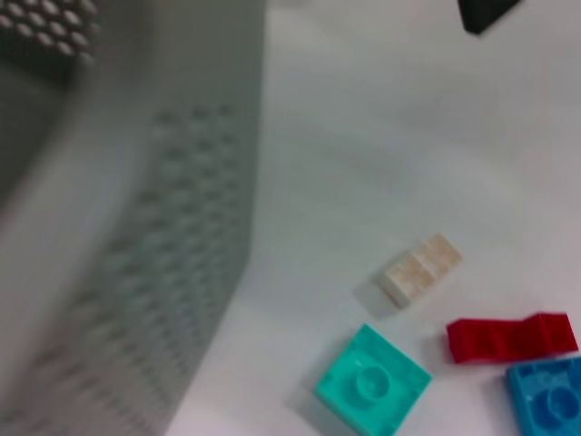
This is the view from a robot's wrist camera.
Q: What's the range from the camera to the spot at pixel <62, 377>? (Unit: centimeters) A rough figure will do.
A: 9
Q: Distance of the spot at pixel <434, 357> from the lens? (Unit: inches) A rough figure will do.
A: 9
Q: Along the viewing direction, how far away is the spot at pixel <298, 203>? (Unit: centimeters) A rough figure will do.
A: 25
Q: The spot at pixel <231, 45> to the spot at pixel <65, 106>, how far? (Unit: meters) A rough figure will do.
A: 0.18
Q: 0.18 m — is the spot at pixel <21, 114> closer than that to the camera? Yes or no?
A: no
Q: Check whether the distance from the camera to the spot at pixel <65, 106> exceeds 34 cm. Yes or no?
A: no
